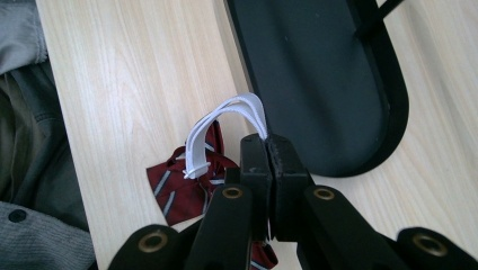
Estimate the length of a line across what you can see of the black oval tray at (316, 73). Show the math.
Real size ~ 15.4 cm
Edges: (255, 91), (402, 80)
Size in the image = sqrt((402 - 255)**2 + (91 - 80)**2) = 147 px
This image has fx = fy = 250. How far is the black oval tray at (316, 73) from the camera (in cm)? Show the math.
Distance from the camera = focal length * real size / size in the image = 250 * 15.4 / 147 = 26.2 cm
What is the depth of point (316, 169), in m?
0.264
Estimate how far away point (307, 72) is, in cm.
27.6
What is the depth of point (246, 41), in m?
0.277
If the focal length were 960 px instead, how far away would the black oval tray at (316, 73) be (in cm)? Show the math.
Distance from the camera = focal length * real size / size in the image = 960 * 15.4 / 147 = 100.6 cm
